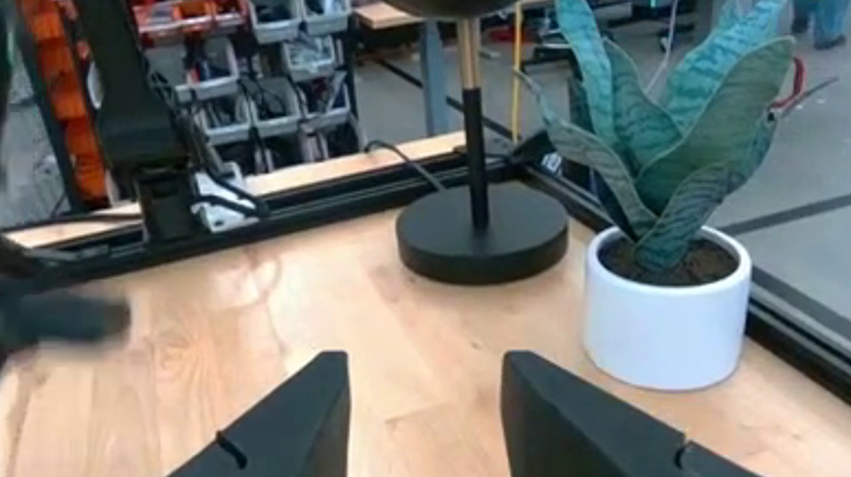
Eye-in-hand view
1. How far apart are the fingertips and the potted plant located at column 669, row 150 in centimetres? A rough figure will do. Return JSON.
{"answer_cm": 32}
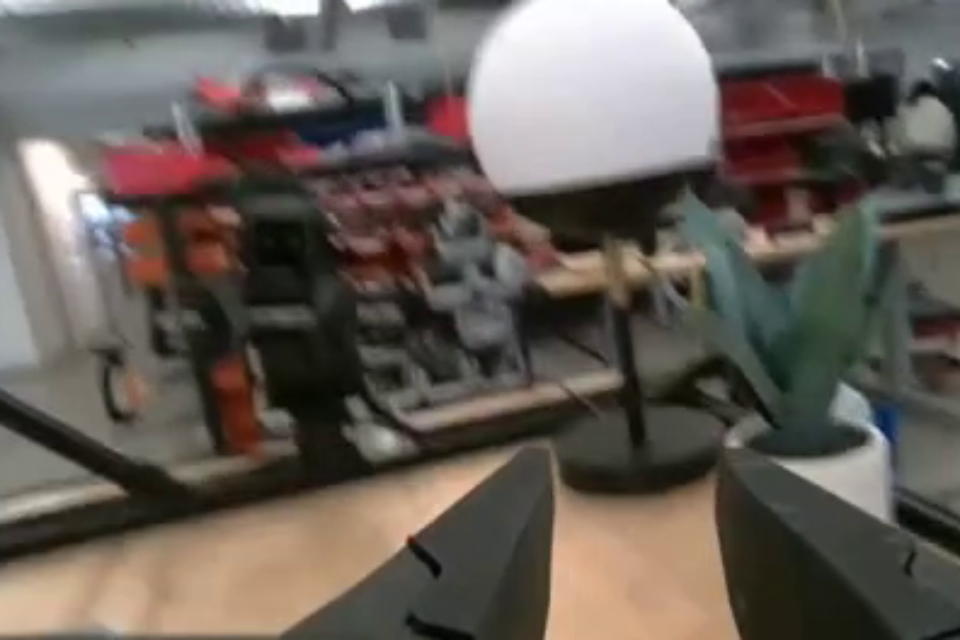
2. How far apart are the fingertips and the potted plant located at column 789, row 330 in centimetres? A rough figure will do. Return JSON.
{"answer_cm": 36}
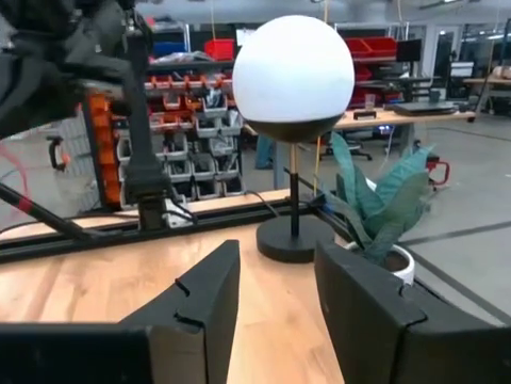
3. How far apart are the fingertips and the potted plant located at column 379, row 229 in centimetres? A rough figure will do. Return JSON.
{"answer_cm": 37}
